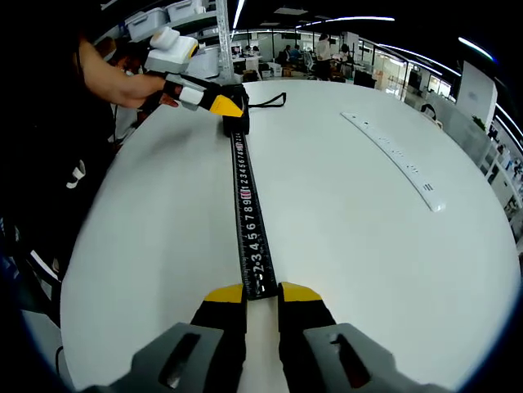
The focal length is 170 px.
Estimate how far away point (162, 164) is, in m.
0.243
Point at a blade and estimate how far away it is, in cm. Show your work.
Pixel: (244, 205)
Edge pixels: (235, 217), (261, 212)
Span in pixels = √((261 − 235)² + (217 − 212)²) = 26 px
True span ≈ 2.4 cm
Depth = focal length × true span ÷ span in pixels = 170 × 2.4 ÷ 26 = 15.7 cm
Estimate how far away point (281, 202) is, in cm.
17.9
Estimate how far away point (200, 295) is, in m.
0.120
